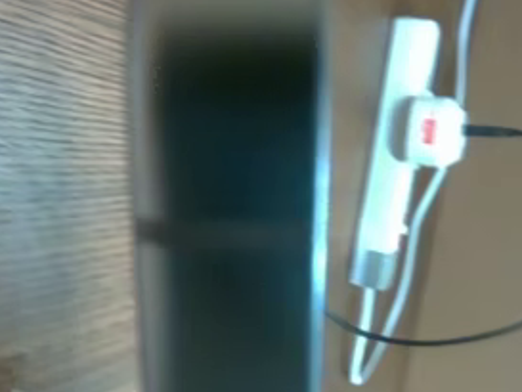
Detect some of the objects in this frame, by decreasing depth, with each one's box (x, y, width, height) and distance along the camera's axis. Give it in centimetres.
white power strip: [350, 17, 90, 274], 44.2 cm
white power plug: [405, 96, 62, 72], 43.1 cm

